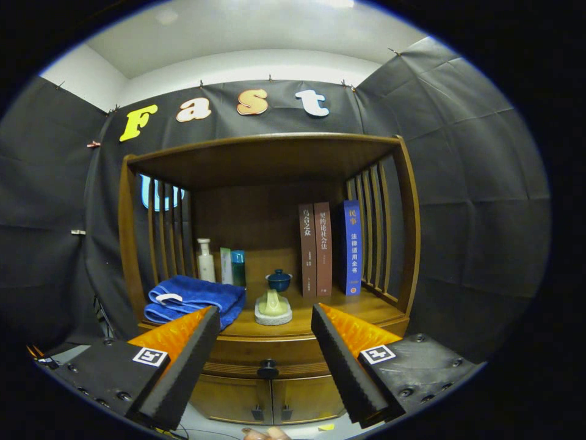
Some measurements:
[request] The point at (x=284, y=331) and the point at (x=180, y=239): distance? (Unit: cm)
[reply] Roughly 42cm.
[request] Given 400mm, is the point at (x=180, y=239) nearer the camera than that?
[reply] no
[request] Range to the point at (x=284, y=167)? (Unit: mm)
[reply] Roughly 466mm.
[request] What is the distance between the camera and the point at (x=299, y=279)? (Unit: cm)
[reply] Roughly 63cm from the viewpoint.
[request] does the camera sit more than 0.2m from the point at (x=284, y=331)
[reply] yes
